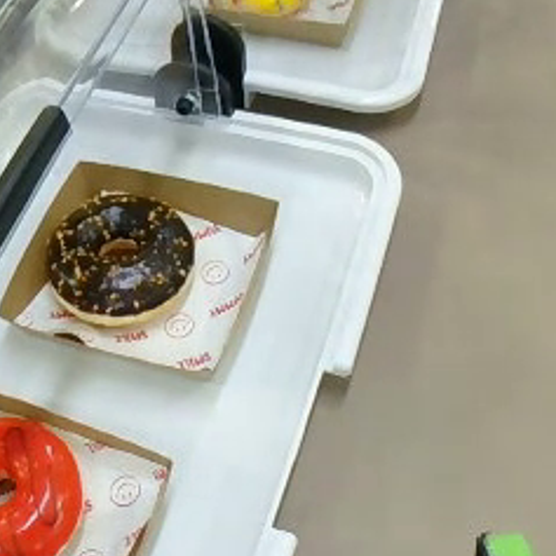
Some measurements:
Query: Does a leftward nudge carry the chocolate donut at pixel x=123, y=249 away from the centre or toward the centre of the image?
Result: away from the centre
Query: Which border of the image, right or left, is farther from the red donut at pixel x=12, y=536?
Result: right
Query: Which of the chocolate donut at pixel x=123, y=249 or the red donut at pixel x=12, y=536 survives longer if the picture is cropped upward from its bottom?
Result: the chocolate donut
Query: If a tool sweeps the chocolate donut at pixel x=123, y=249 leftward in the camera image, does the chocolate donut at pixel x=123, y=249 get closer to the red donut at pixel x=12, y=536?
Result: yes
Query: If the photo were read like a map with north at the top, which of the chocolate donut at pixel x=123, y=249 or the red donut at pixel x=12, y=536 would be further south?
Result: the red donut
